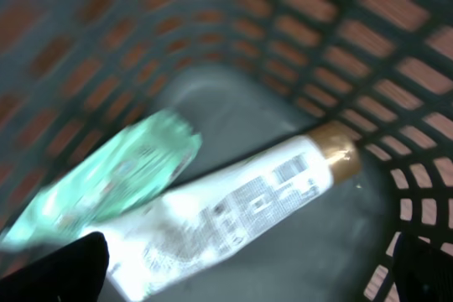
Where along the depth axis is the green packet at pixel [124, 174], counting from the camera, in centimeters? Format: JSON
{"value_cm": 20.2}
